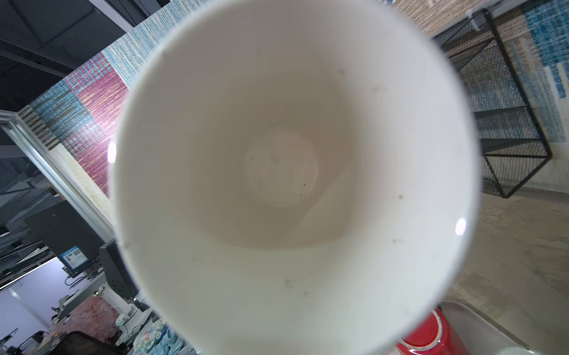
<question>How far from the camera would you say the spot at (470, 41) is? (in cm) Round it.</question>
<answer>38</answer>
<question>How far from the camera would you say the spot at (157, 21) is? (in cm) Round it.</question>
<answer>63</answer>
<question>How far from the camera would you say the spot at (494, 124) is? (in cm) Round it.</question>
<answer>45</answer>
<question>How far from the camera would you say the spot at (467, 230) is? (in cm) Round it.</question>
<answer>5</answer>
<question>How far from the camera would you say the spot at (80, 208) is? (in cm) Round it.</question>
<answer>66</answer>
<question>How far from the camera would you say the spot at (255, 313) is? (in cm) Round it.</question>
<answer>6</answer>
